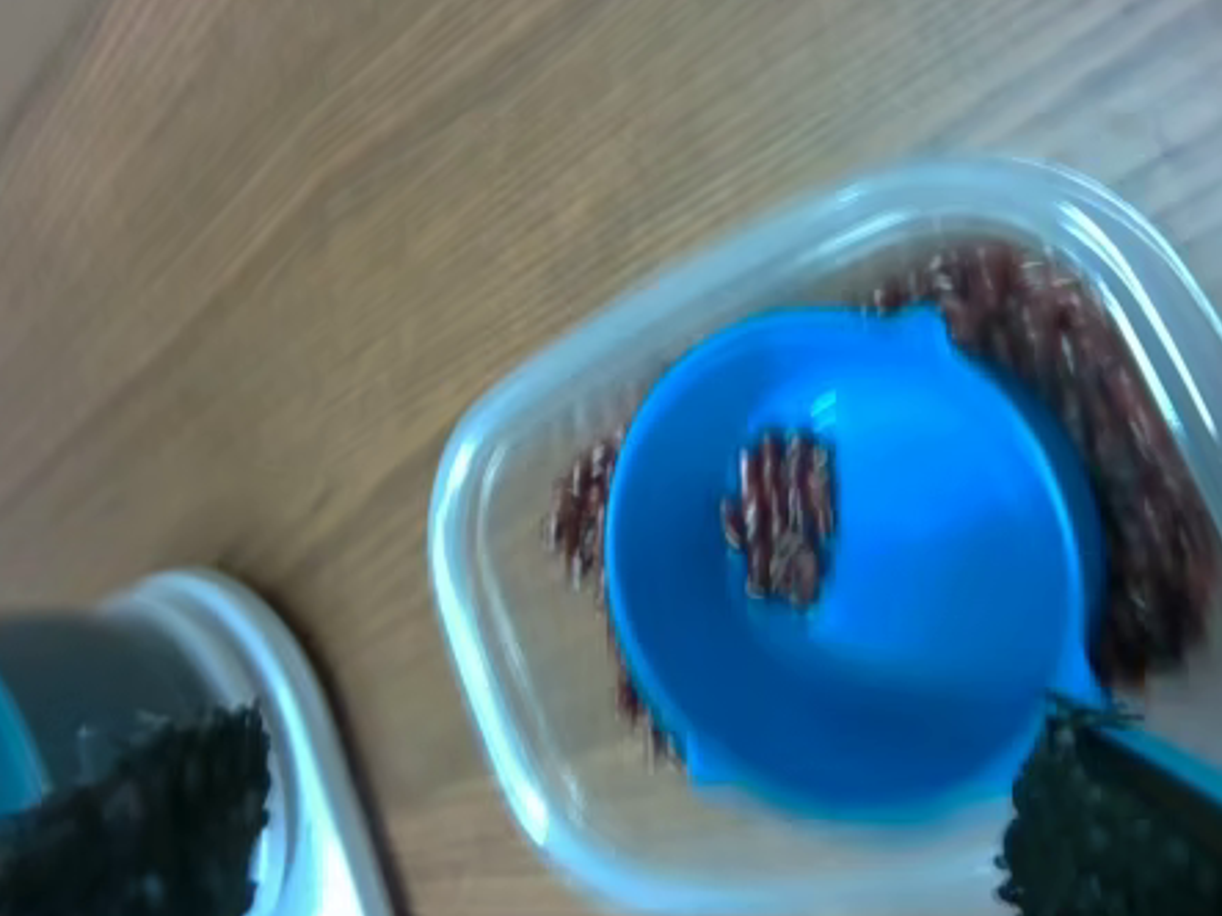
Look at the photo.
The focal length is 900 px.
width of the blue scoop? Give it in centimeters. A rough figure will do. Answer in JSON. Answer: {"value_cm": 9}
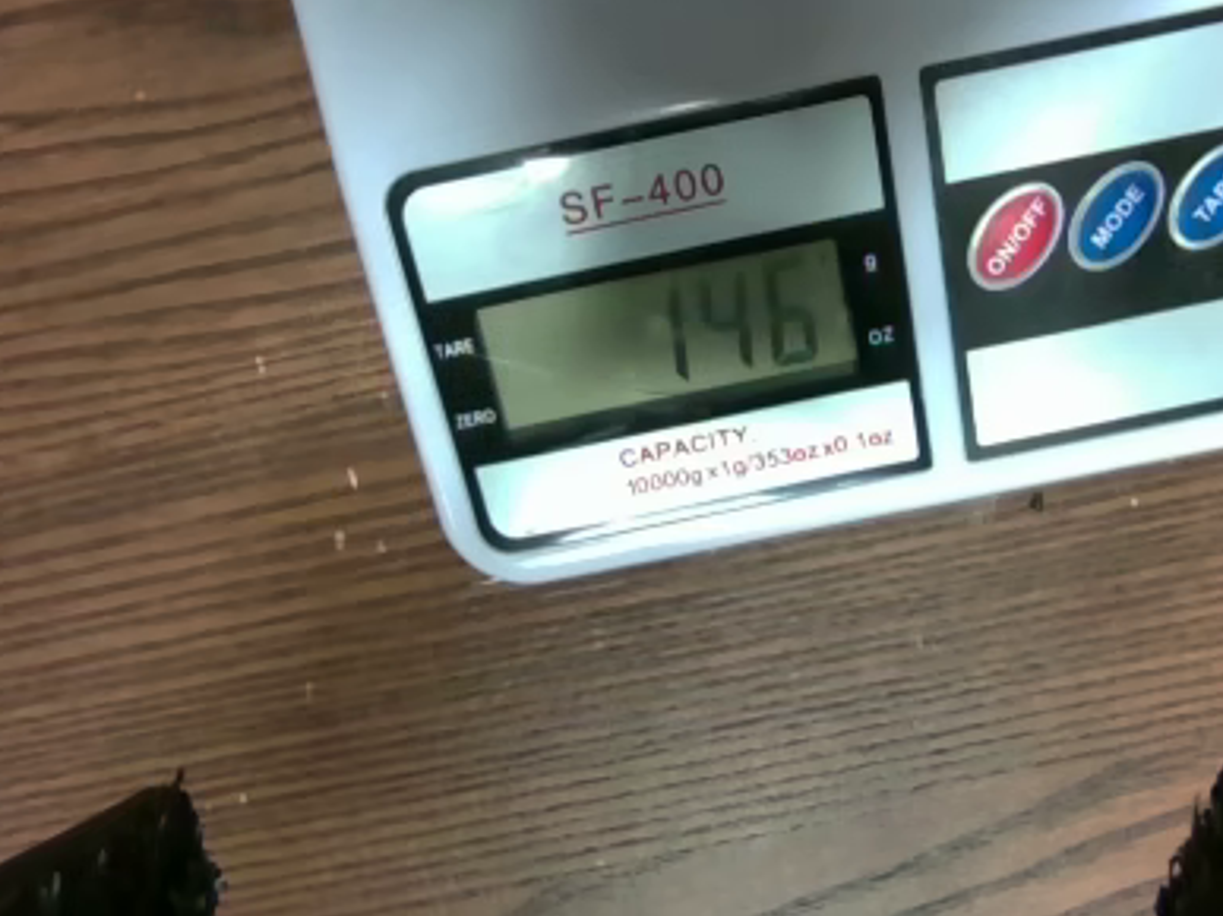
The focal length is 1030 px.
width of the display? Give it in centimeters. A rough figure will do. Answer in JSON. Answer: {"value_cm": 2}
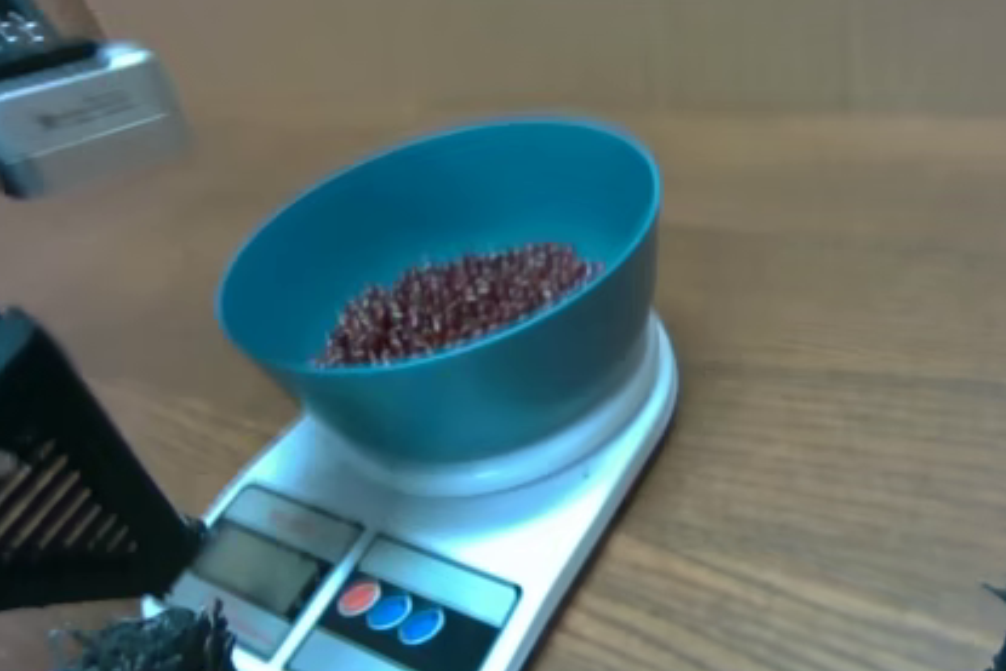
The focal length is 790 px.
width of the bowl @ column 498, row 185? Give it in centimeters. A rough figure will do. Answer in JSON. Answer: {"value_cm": 15}
